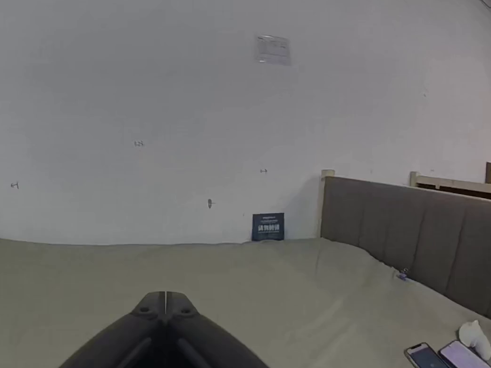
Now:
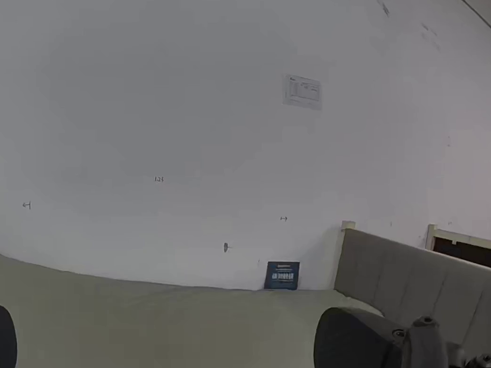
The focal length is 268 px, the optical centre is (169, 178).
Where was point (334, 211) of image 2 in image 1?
[311, 161]
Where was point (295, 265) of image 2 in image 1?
[280, 215]
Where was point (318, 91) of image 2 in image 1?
[286, 47]
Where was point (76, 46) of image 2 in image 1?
[48, 27]
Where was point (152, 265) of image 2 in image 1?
[140, 228]
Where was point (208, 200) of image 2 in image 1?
[187, 160]
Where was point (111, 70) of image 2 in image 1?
[83, 46]
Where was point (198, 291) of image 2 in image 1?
[187, 247]
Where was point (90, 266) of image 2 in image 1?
[81, 236]
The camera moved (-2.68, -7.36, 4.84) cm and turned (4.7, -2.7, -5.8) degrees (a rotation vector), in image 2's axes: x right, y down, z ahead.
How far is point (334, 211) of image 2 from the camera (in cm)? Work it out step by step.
Same point in image 1: (311, 161)
Lens distortion: too large to triangulate
Depth ≈ 117.9 cm
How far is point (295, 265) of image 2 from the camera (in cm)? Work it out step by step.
Same point in image 1: (280, 215)
Lens distortion: too large to triangulate
Depth ≈ 117.6 cm
